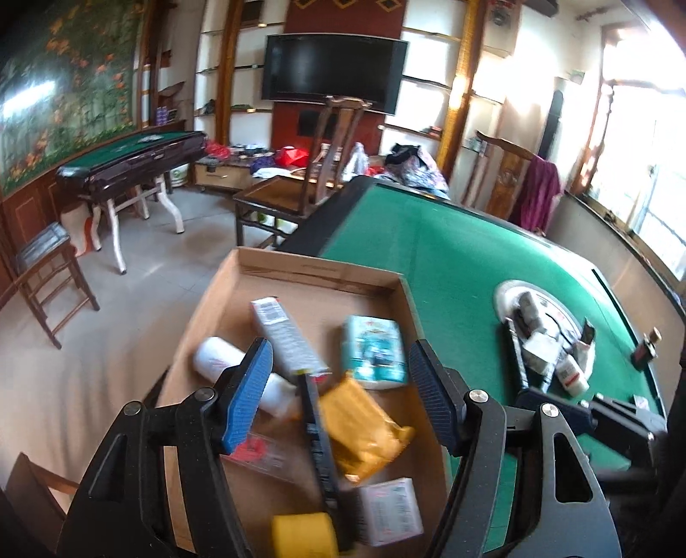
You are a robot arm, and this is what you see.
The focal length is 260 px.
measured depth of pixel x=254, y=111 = 213 centimeters
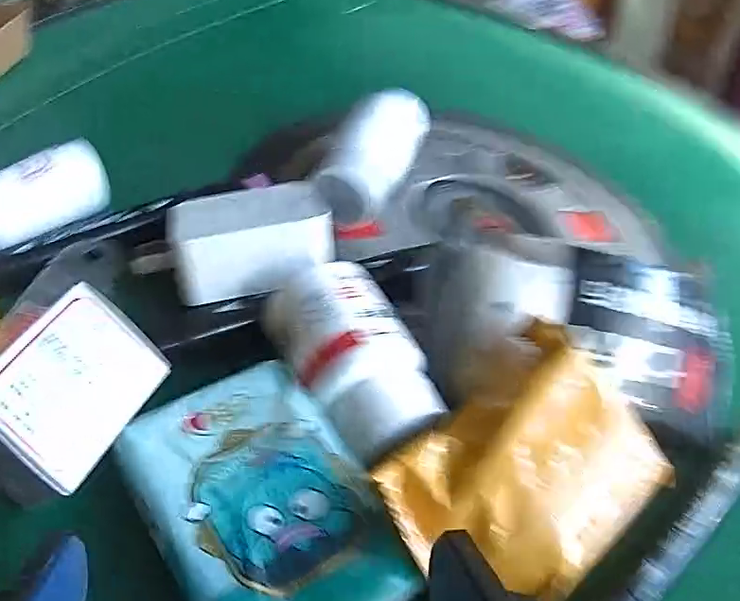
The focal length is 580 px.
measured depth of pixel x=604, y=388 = 14 centimeters
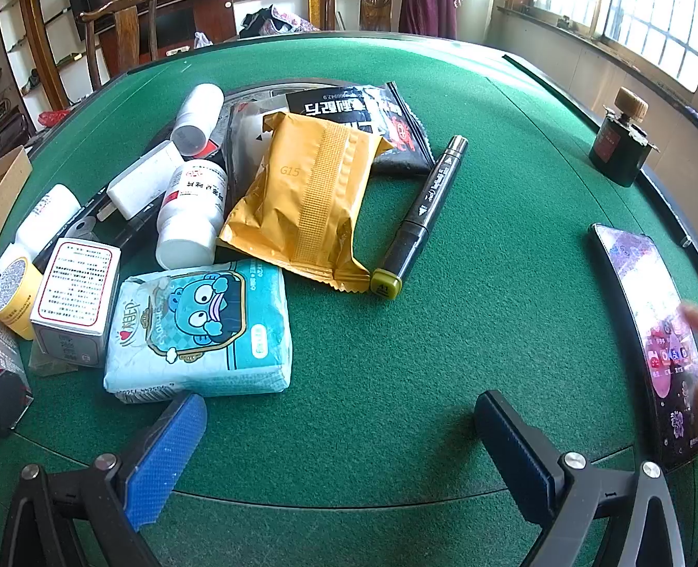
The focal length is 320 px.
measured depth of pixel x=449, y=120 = 25 centimeters
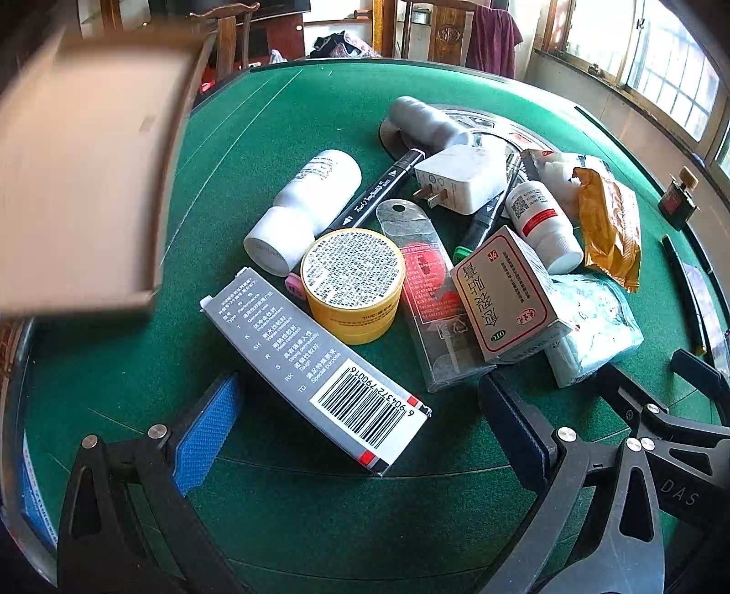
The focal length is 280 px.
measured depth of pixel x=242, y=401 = 11 centimeters
